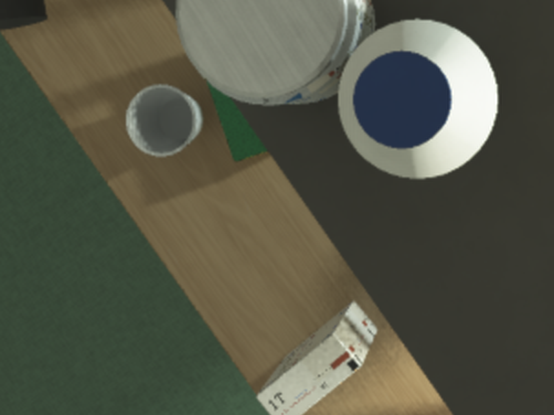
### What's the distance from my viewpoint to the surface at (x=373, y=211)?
623 millimetres

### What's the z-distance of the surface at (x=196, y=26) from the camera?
509 millimetres

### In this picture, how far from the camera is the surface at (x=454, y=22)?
609 millimetres

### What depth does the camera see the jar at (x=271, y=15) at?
504 millimetres

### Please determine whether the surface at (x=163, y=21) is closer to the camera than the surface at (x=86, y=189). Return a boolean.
true

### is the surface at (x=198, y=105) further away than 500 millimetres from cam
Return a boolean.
true

